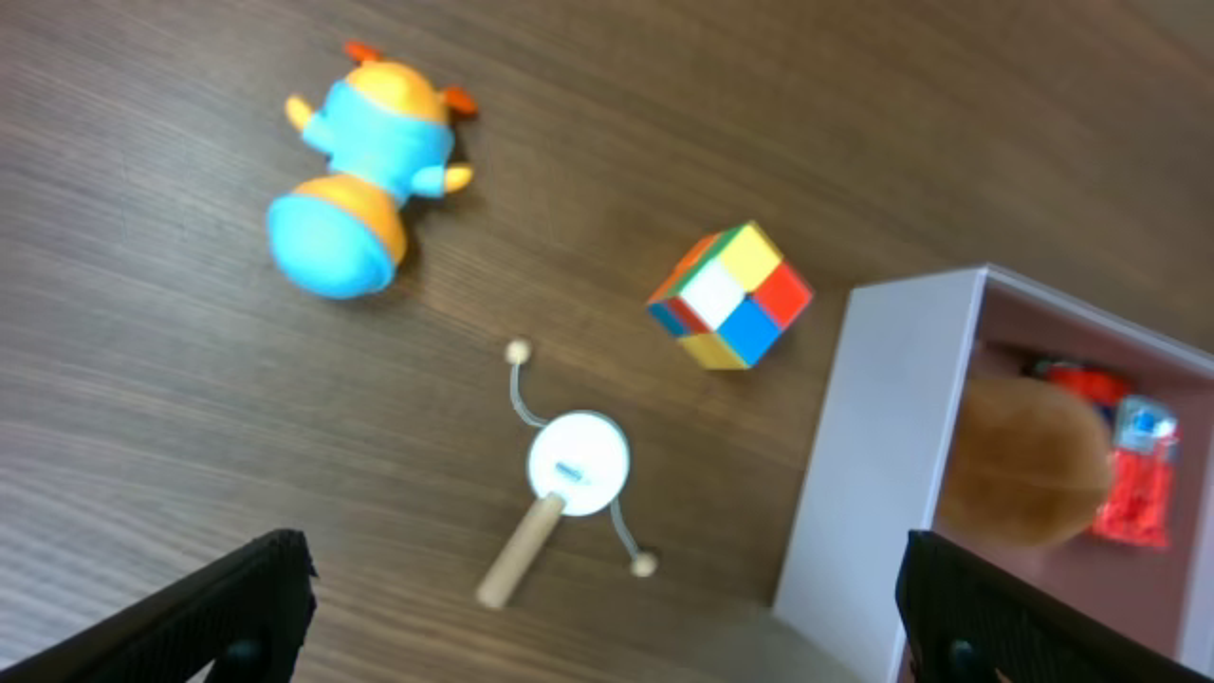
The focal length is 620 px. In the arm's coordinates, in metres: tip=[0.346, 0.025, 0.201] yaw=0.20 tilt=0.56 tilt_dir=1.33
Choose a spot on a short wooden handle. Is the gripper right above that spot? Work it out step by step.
Short wooden handle: pixel (541, 518)
Going straight down, the gripper lands at: (491, 430)
Error right in the image ≈ 0.024 m
Error up in the image ≈ -0.041 m
Image right, in the arm's axes = (cos(yaw), sin(yaw)) = (cos(0.20), sin(0.20)) = (0.980, 0.199)
Image up, in the arm's axes = (-sin(yaw), cos(yaw)) = (-0.199, 0.980)
Move = error right × image right + error up × image up = 0.024 × (0.980, 0.199) + (-0.041) × (-0.199, 0.980) = (0.032, -0.035) m
New position = tip + move = (0.346, 0.025) + (0.032, -0.035) = (0.378, -0.010) m
Distance to move = √(0.032² + (-0.035)²) = 0.047 m
Lined up (within 0.02 m)? 0.047 ≥ 0.02, so no
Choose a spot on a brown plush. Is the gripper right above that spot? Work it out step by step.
Brown plush: pixel (1030, 456)
Going straight down, the gripper lands at: (491, 430)
Error right in the image ≈ 0.254 m
Error up in the image ≈ -0.011 m
Image right, in the arm's axes = (cos(yaw), sin(yaw)) = (cos(0.20), sin(0.20)) = (0.980, 0.199)
Image up, in the arm's axes = (-sin(yaw), cos(yaw)) = (-0.199, 0.980)
Move = error right × image right + error up × image up = 0.254 × (0.980, 0.199) + (-0.011) × (-0.199, 0.980) = (0.251, 0.040) m
New position = tip + move = (0.346, 0.025) + (0.251, 0.040) = (0.597, 0.065) m
Distance to move = √(0.251² + 0.040²) = 0.254 m
Lined up (within 0.02 m)? 0.254 ≥ 0.02, so no
